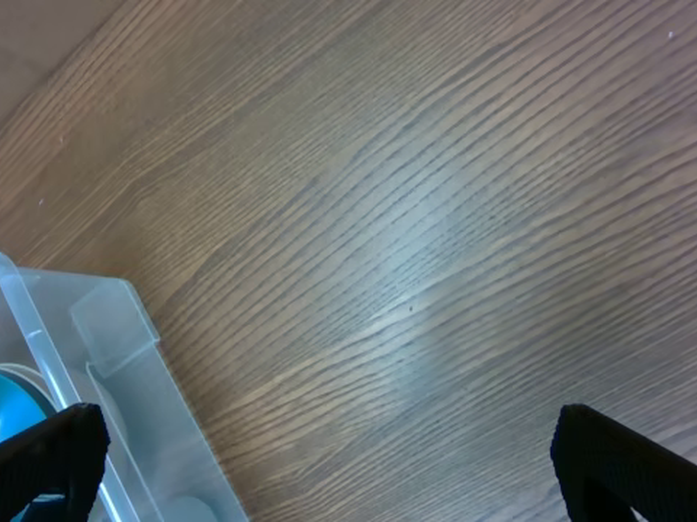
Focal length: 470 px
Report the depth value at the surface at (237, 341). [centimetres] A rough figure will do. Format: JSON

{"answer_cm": 40}

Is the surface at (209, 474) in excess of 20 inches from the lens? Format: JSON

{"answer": false}

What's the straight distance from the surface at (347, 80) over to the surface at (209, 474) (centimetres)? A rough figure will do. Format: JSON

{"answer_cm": 35}

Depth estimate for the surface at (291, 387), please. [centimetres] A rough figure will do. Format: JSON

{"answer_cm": 39}

